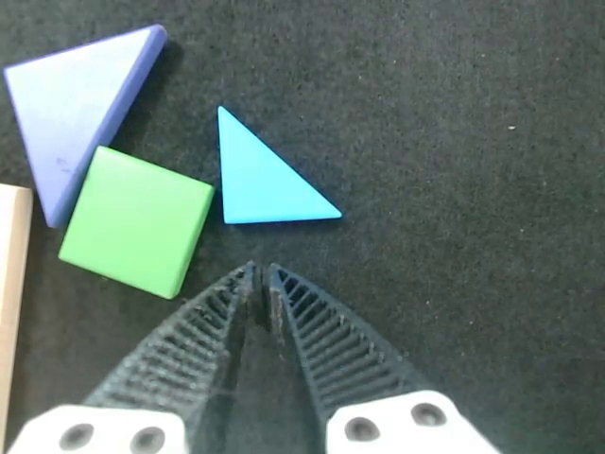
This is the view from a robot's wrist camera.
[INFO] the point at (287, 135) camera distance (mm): 136
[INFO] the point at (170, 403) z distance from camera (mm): 79
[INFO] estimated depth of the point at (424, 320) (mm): 136
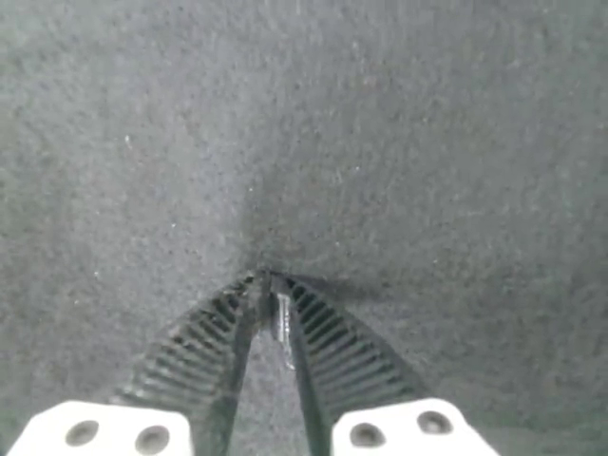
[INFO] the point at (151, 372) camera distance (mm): 82
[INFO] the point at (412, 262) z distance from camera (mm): 112
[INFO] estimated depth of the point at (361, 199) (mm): 108
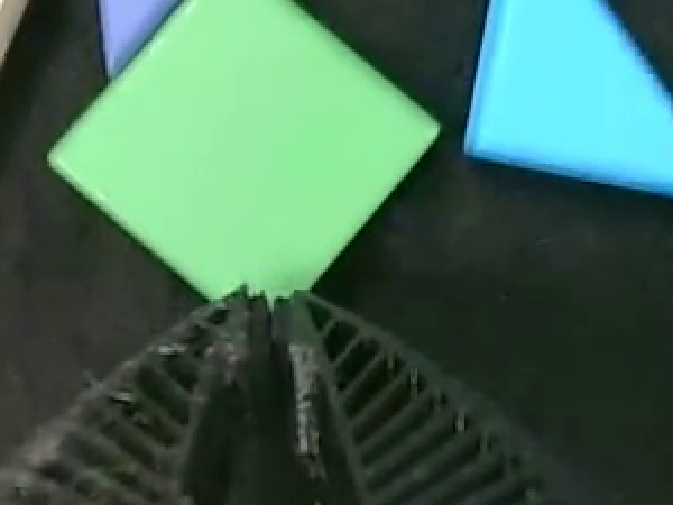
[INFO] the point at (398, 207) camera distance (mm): 140
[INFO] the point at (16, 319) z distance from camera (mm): 138
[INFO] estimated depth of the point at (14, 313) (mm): 138
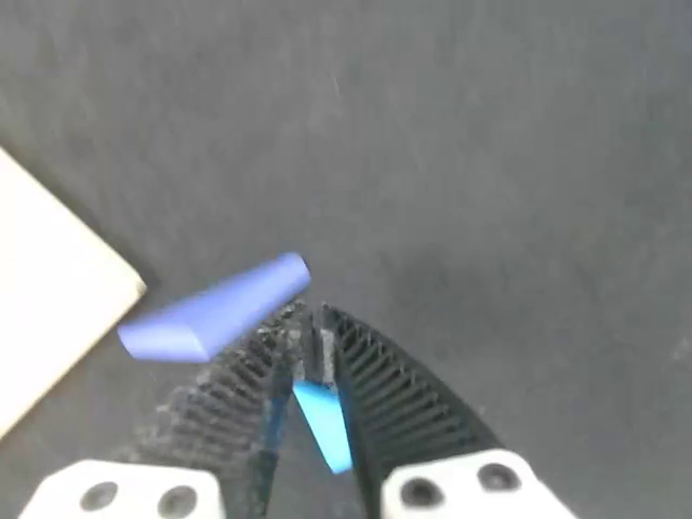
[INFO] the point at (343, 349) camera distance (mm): 113
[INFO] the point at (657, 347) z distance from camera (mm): 204
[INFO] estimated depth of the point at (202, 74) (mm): 152
